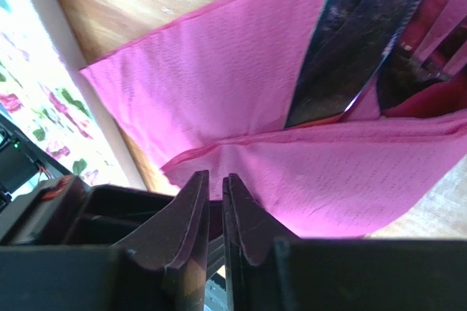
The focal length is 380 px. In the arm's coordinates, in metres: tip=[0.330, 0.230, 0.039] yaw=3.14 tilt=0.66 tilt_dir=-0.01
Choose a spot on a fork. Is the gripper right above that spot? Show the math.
Fork: at (412, 71)
Going straight down, the gripper lands at: (247, 143)
Offset right in the image ≈ 0.046 m
Offset up in the image ≈ 0.063 m
Image right, in the arm's axes = (cos(yaw), sin(yaw)) = (cos(3.14), sin(3.14)) = (-1.000, 0.002)
Image up, in the arm's axes = (-sin(yaw), cos(yaw)) = (-0.002, -1.000)
Move = offset right * image right + offset up * image up = 0.046 * (-1.000, 0.002) + 0.063 * (-0.002, -1.000) = (-0.046, -0.063) m
Target = tip + move = (0.330, 0.230) + (-0.046, -0.063) = (0.284, 0.167) m
Length of the move = sqrt((-0.046)^2 + (-0.063)^2) = 0.078 m
Lined up (within 0.02 m)? 0.078 >= 0.02, so no
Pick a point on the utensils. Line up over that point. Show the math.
Utensils: at (374, 15)
Going straight down, the gripper lands at: (247, 143)
Offset right in the image ≈ 0.033 m
Offset up in the image ≈ 0.075 m
Image right, in the arm's axes = (cos(yaw), sin(yaw)) = (cos(3.14), sin(3.14)) = (-1.000, 0.002)
Image up, in the arm's axes = (-sin(yaw), cos(yaw)) = (-0.002, -1.000)
Move = offset right * image right + offset up * image up = 0.033 * (-1.000, 0.002) + 0.075 * (-0.002, -1.000) = (-0.033, -0.075) m
Target = tip + move = (0.330, 0.230) + (-0.033, -0.075) = (0.297, 0.155) m
Length of the move = sqrt((-0.033)^2 + (-0.075)^2) = 0.082 m
Lined up already (within 0.02 m)? 0.082 >= 0.02, so no
